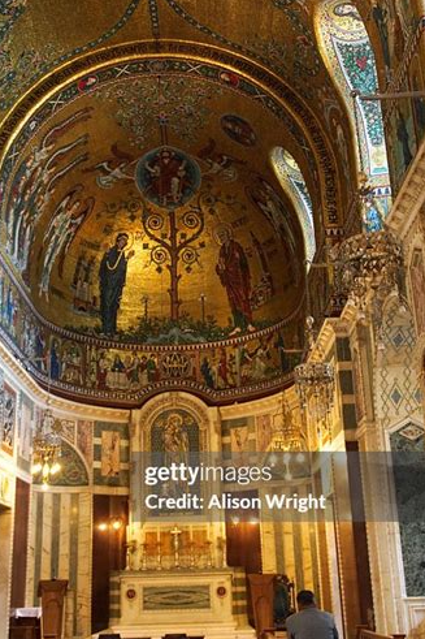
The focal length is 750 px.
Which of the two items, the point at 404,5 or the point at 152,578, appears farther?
the point at 152,578

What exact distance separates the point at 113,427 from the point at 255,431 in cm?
429

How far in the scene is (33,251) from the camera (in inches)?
812

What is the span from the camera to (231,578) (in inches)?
790

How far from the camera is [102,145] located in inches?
798

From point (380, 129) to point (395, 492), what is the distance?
6881mm

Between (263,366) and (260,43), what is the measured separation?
368 inches

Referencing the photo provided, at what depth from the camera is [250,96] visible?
17738 mm

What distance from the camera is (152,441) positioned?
22.4 m

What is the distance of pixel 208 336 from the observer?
77.2 feet

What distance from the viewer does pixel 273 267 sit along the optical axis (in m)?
22.5

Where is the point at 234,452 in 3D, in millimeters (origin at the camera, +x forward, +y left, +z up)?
(22145, -653, -3936)

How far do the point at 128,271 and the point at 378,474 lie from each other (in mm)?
12754

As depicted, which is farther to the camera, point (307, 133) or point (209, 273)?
point (209, 273)

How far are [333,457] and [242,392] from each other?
6.72 meters

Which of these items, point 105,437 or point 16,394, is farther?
point 105,437

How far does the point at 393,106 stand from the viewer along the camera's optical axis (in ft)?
38.4

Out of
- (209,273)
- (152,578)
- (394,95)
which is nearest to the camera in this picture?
(394,95)

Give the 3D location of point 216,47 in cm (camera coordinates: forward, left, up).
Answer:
(1716, -9, 619)

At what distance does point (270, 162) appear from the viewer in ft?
65.2

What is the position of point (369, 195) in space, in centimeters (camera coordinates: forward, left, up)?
(995, -208, 163)

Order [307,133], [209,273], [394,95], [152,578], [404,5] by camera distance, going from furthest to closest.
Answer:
1. [209,273]
2. [152,578]
3. [307,133]
4. [404,5]
5. [394,95]

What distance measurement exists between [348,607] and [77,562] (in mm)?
9122
